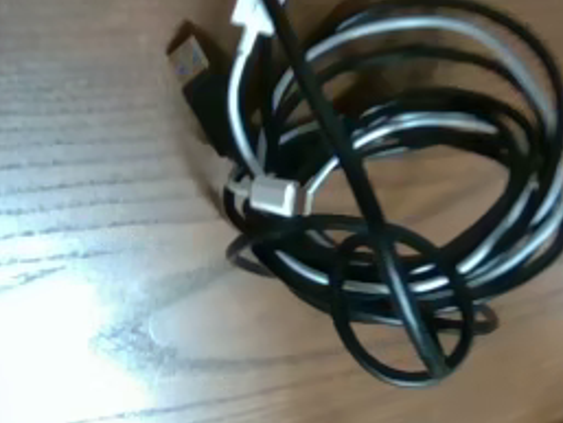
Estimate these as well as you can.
Is the point at (266, 75) set back farther from the camera than the point at (391, 211)? (Y/N)
=> N.
camera to the point at (40, 123) distance pls
I need it in centimeters.
=> 23.7
Tell me the distance from the viewpoint to the point at (233, 402). I need it in centimeters.
=> 32.1
What distance separates the point at (3, 7) from the camera in centimeters?
=> 22.0
Can you tell how far the point at (88, 44) is from the camera in centimeters?
=> 23.5
